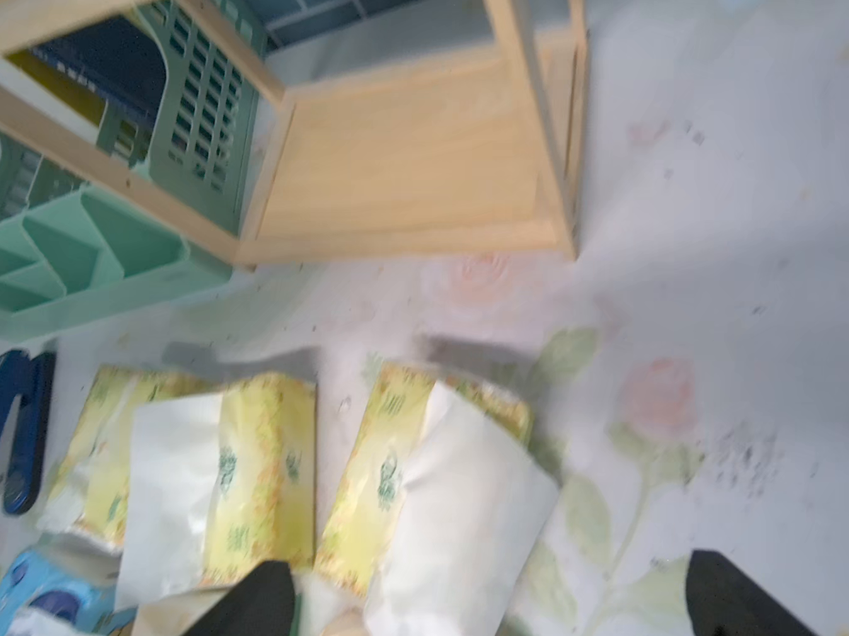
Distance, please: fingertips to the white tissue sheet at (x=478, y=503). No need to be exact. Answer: 135 millimetres
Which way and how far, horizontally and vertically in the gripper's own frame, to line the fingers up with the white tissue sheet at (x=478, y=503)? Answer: left: 1 millimetre, down: 89 millimetres
